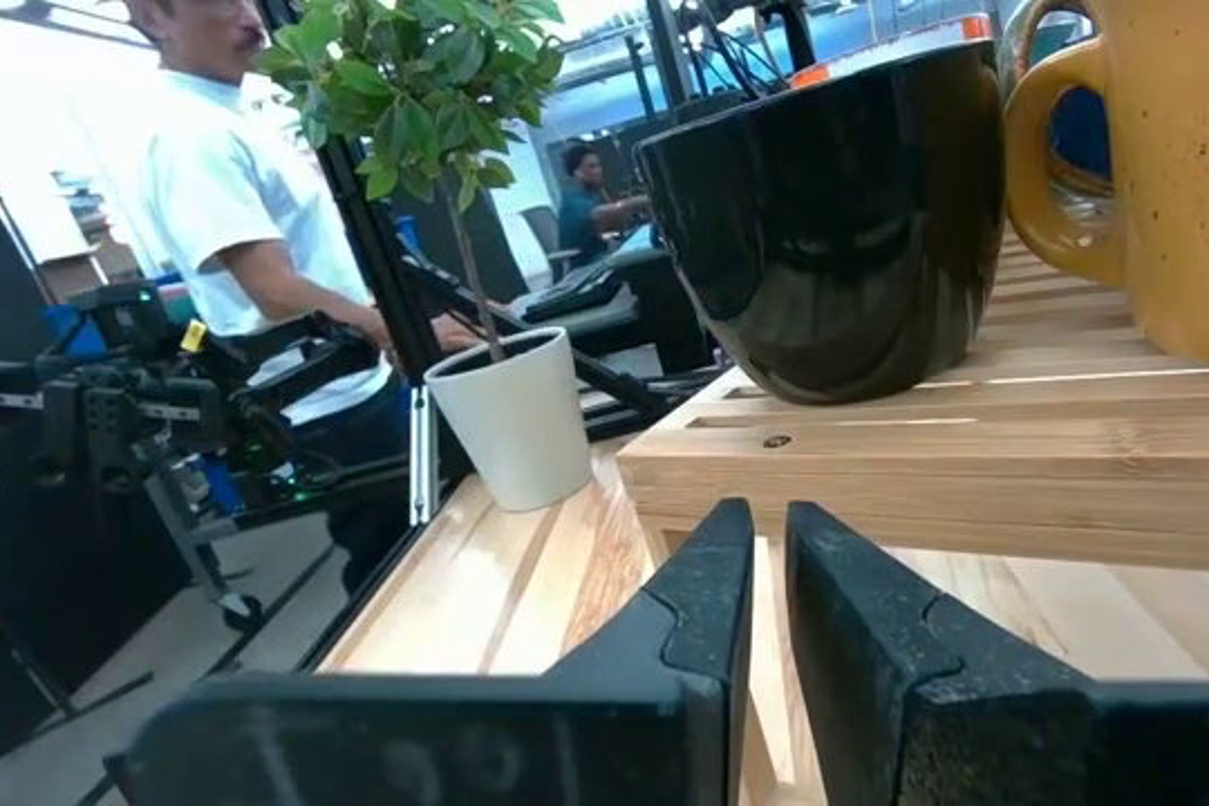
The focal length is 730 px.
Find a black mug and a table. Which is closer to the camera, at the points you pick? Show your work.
Black mug: at (847, 225), depth ≈ 19.2 cm
Table: at (495, 587), depth ≈ 54.1 cm
Depths: 19.2 < 54.1
Closer to the camera: black mug
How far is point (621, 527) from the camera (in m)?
0.581
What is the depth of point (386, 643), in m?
0.503
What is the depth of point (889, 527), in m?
0.199
